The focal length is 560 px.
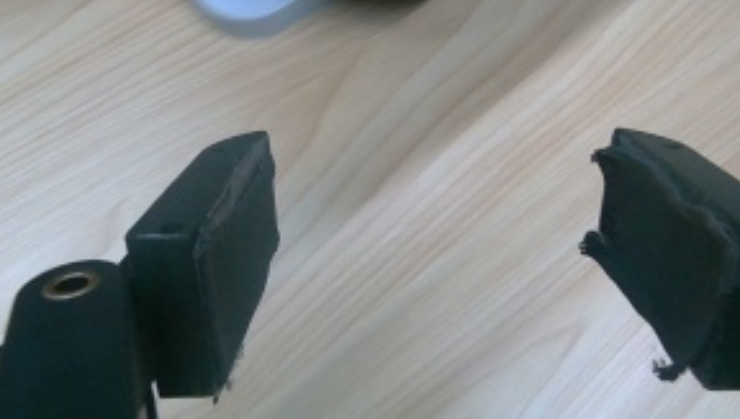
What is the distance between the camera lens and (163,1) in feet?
0.770

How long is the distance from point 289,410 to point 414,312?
0.164 feet

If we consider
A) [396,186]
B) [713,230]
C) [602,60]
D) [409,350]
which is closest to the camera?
[713,230]

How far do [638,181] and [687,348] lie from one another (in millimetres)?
29

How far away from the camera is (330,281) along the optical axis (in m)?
0.192

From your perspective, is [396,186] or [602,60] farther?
[602,60]

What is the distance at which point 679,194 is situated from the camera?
8.4 centimetres

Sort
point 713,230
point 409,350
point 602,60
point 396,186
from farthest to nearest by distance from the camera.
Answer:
point 602,60 → point 396,186 → point 409,350 → point 713,230

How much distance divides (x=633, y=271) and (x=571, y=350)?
97 mm

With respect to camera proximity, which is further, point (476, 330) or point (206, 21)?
point (206, 21)

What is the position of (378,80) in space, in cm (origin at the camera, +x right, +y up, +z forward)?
(0.4, 5.2, 22.3)

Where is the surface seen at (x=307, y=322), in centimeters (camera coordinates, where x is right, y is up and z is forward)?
(-2.0, -3.7, 18.7)

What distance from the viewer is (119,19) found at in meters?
0.231

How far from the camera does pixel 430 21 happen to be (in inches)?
9.27

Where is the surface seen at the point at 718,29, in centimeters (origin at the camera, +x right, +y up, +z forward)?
(15.9, 8.2, 24.0)

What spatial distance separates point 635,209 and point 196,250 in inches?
2.88

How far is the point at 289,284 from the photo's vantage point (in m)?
0.191

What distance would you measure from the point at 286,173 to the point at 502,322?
0.305 ft

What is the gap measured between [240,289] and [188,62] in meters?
0.160

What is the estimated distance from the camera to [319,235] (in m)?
0.198

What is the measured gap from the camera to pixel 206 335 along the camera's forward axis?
0.079 metres

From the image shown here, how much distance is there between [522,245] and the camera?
19.9 cm

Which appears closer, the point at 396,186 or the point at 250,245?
the point at 250,245
